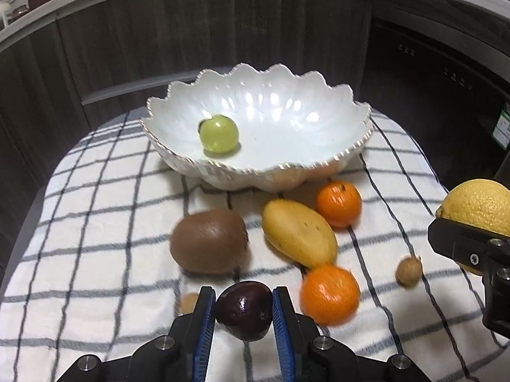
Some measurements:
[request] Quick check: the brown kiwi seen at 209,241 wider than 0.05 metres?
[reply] Yep
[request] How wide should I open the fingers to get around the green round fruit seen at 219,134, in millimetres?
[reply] 47 millimetres
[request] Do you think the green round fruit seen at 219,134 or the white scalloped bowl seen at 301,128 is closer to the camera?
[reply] The green round fruit
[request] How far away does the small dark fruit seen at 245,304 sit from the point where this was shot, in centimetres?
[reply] 11.1 centimetres
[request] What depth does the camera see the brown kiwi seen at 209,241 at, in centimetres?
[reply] 19.3 centimetres
